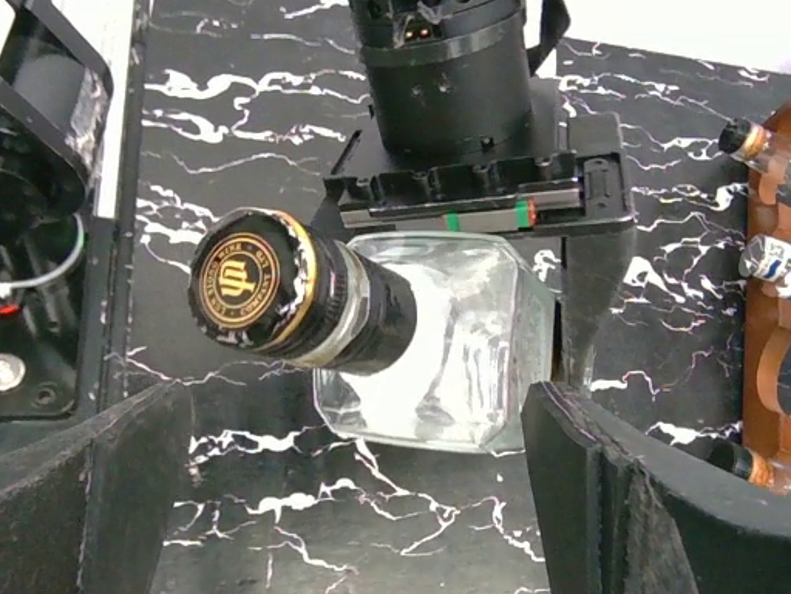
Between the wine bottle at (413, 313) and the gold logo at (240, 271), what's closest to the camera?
The gold logo

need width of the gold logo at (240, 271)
17 mm

